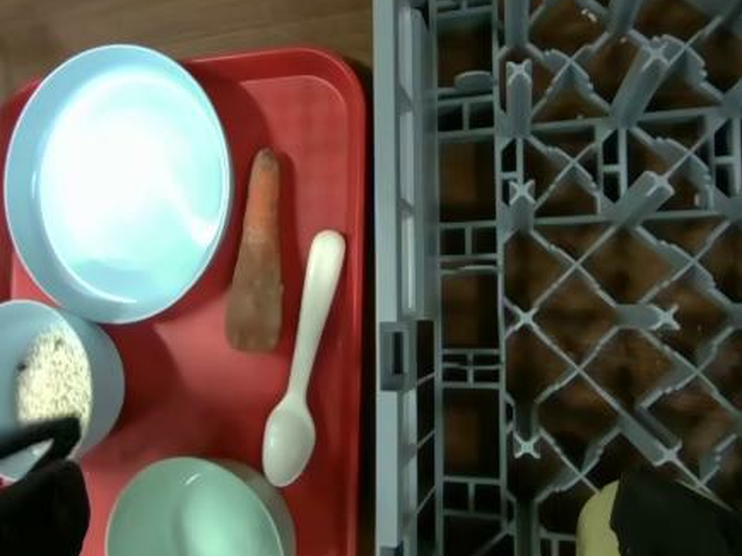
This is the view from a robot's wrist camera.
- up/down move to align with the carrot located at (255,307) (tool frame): Down 78 mm
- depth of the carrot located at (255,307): 332 mm
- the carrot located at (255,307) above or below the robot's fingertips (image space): Above
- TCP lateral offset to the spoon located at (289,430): Left 39 mm
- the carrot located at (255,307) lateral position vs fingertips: Left 58 mm
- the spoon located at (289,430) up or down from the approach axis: Down
